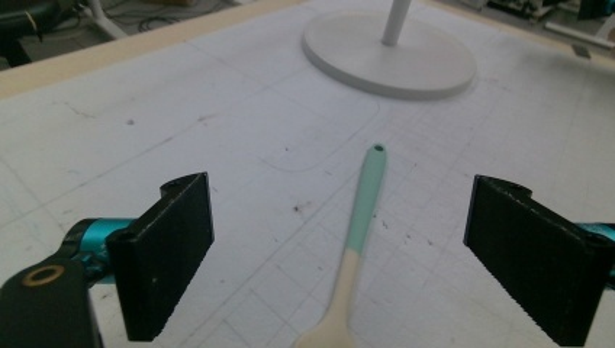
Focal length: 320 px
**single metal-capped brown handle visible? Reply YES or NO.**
NO

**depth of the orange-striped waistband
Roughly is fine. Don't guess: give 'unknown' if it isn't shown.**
unknown

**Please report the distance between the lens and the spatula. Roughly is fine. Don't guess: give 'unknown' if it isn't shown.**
21 centimetres

